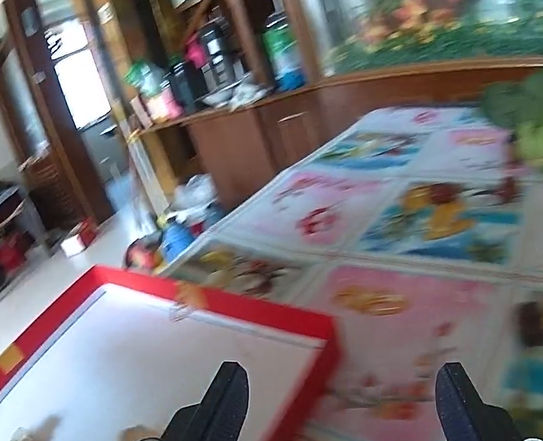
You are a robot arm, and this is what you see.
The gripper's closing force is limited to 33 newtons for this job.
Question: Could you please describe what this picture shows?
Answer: A blurry indoor view shows a white container with a red rim beside a table with a colourful patterned covering, with bottles and other items on a wooden ledge behind and dark gripper tips at the bottom edge.

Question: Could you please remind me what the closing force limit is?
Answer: 33 newtons

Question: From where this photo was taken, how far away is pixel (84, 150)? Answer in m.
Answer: It's roughly 3.39 meters from the lens.

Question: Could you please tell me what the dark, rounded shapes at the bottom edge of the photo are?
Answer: The gripper's fingertips

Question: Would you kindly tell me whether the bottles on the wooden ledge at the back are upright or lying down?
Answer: The bottles there appear to be standing upright.

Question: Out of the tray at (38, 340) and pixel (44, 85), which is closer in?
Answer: Looks like the tray at (38, 340).

